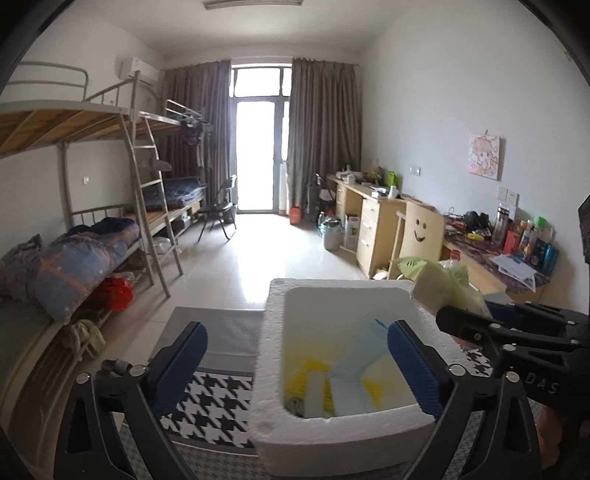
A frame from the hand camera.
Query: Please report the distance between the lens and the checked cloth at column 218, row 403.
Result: 9.8 inches
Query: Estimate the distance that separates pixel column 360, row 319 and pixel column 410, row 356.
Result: 6.6 inches
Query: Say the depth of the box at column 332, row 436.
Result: 3.8 inches
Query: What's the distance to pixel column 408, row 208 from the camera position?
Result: 46.5 inches
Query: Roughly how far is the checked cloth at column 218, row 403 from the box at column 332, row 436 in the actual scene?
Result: 8.7 inches
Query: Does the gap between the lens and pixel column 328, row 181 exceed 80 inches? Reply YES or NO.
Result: YES
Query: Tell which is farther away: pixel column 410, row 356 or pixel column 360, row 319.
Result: pixel column 360, row 319
